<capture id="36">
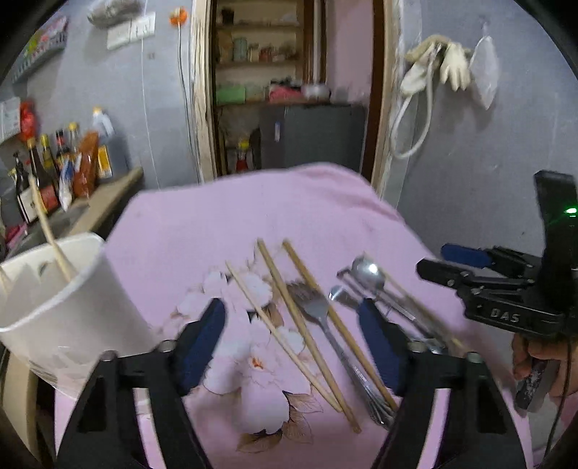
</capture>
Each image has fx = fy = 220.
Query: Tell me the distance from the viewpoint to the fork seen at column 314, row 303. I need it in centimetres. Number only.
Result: 20.4
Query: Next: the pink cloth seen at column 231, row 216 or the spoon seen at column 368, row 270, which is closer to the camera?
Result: spoon
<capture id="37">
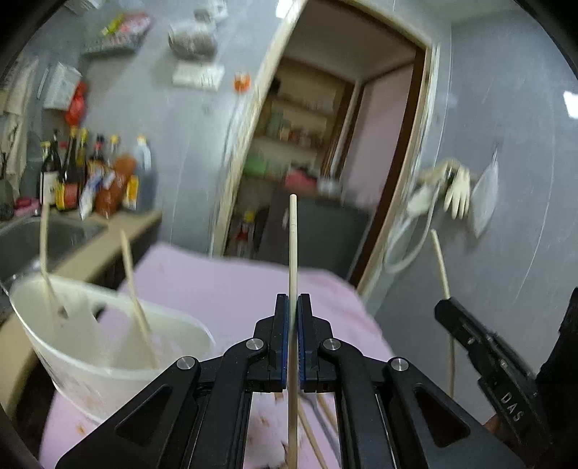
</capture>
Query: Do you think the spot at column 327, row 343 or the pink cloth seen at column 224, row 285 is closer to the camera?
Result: spot at column 327, row 343
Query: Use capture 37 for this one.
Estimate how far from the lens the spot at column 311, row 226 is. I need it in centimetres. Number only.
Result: 122.9
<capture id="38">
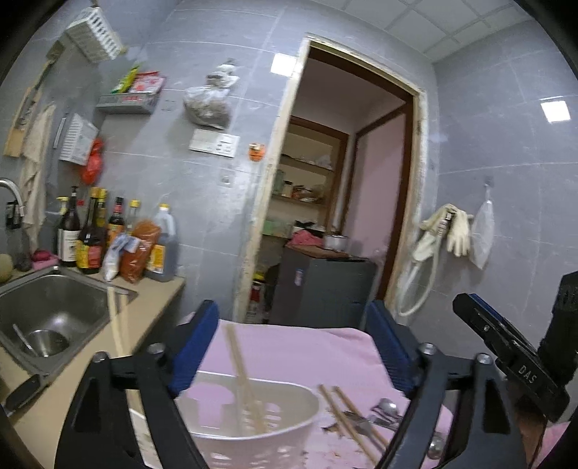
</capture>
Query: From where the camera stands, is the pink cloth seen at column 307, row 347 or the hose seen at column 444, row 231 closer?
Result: pink cloth
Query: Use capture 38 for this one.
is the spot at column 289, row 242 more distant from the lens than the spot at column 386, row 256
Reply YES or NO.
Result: YES
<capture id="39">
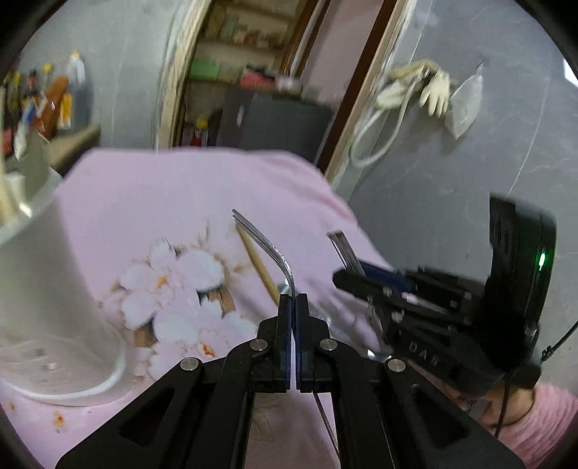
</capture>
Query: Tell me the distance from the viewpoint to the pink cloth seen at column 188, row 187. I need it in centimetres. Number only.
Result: 28.0
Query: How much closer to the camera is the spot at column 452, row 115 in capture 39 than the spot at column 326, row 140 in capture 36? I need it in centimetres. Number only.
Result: 60.2
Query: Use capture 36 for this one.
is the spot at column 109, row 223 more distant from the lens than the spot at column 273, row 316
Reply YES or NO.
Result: YES
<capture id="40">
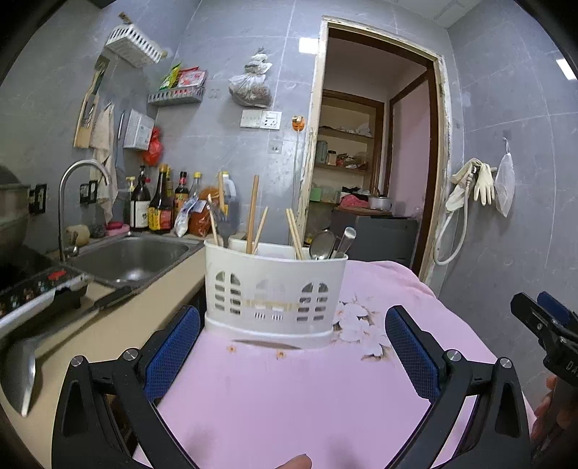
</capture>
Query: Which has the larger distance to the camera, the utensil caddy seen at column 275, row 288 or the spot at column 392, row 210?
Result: spot at column 392, row 210
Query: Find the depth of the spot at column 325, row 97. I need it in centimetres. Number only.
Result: 192.8
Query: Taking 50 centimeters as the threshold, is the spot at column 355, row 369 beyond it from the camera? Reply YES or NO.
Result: NO
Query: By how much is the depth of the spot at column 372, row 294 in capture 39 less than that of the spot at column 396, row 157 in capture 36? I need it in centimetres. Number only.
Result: 60.6
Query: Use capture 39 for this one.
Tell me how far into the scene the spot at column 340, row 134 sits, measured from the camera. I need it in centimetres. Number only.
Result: 86.9
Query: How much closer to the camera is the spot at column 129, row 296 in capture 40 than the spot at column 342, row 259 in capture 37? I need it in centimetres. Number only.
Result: 107.8
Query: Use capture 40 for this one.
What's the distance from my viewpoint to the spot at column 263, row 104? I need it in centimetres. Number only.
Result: 80.6
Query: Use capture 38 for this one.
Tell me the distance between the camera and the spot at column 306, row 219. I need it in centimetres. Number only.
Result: 222.2
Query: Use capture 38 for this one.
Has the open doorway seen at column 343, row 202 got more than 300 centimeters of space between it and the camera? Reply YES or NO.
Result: NO
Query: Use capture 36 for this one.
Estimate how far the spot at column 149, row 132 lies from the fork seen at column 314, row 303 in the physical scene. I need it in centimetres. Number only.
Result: 70.9
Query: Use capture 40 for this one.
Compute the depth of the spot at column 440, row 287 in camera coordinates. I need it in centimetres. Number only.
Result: 101.7
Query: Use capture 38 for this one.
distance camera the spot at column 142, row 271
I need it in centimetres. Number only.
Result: 59.0
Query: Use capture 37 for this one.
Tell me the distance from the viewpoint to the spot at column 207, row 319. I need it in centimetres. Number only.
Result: 31.2
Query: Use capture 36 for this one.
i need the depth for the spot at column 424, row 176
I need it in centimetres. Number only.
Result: 77.6
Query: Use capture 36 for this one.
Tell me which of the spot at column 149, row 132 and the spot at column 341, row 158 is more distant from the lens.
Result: spot at column 341, row 158
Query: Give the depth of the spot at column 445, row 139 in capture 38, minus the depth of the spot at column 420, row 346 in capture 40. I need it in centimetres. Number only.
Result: 81.2
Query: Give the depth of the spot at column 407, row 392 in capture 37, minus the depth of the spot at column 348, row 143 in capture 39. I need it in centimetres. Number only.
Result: -79.8
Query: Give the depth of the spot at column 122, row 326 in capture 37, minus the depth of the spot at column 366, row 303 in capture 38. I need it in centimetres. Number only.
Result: -117.2
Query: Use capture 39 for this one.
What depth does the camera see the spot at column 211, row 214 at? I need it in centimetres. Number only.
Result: 25.8
